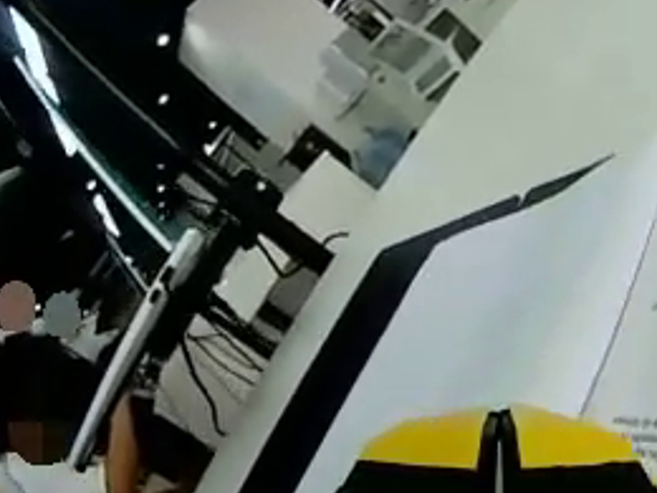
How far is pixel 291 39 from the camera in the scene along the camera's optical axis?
14.317 ft

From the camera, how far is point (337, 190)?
204.5cm

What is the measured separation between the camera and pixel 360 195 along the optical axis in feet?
6.669

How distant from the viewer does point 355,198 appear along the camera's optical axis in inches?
79.89

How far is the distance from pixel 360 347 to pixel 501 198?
12.3 centimetres

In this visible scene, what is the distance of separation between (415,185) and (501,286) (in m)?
0.277

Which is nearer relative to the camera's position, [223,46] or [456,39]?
[456,39]

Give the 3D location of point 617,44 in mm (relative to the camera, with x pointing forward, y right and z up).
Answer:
(263, 165, 119)

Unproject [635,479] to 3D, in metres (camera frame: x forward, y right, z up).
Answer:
(0.072, 0.047, -0.040)

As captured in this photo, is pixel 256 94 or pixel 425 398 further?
pixel 256 94

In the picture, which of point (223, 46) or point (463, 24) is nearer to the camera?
point (463, 24)

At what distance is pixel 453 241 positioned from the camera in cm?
29.4

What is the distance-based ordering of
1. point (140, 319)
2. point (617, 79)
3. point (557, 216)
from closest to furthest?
point (557, 216) < point (617, 79) < point (140, 319)

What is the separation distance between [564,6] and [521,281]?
385 millimetres

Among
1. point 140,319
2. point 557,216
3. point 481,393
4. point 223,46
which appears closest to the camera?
point 481,393

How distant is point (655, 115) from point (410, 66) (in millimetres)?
3223

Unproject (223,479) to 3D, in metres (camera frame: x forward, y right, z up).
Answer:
(0.416, -0.098, -0.192)

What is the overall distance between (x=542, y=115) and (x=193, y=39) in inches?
187.30

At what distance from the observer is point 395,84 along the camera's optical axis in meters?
3.407

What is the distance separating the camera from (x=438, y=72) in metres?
3.081

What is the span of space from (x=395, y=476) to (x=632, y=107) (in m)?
0.200

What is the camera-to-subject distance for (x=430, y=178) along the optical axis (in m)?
0.443

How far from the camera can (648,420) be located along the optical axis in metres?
0.096
